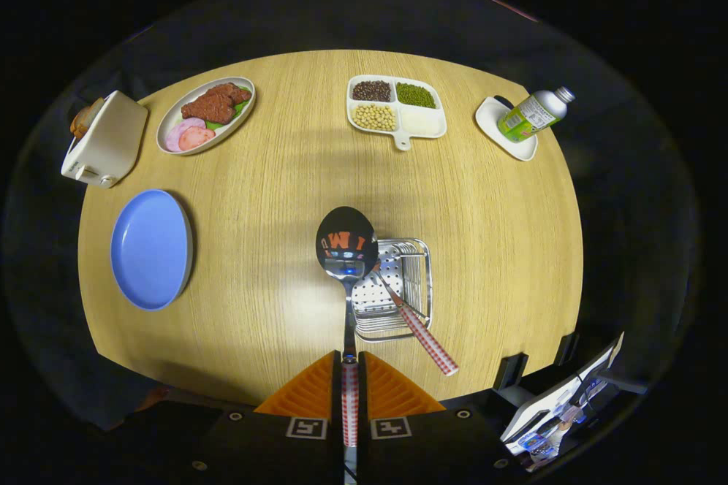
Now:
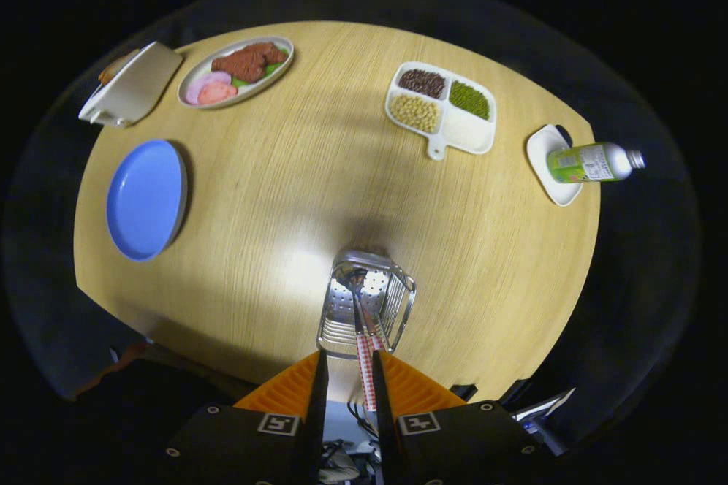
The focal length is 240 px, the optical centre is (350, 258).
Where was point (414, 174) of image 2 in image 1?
[391, 168]
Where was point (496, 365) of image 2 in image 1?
[535, 327]
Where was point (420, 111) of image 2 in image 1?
[378, 115]
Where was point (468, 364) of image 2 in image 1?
[507, 331]
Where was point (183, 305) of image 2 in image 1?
[211, 345]
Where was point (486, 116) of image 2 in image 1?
[433, 105]
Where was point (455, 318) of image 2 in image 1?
[478, 288]
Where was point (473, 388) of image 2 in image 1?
[523, 355]
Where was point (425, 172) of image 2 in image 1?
[399, 164]
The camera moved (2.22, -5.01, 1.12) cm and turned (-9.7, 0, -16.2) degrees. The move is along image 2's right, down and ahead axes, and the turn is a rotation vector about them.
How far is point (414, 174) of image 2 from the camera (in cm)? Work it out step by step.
Same point in image 1: (391, 168)
Lens distortion: too large to triangulate
Depth: about 26.0 cm
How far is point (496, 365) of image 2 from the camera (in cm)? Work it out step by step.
Same point in image 1: (535, 327)
Lens distortion: too large to triangulate
Depth: about 32.0 cm
